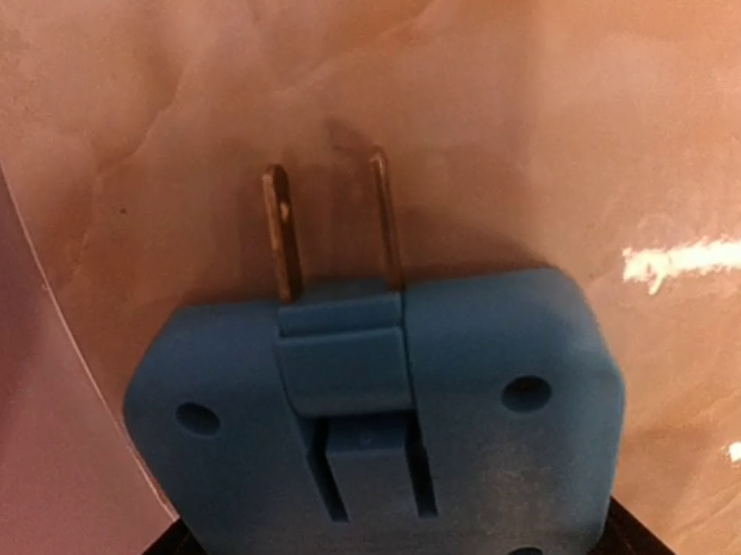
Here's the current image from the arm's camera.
sideways and up-down TCP shift to the blue plug @ (x=352, y=436): left by 0.2 inches; up by 1.5 inches
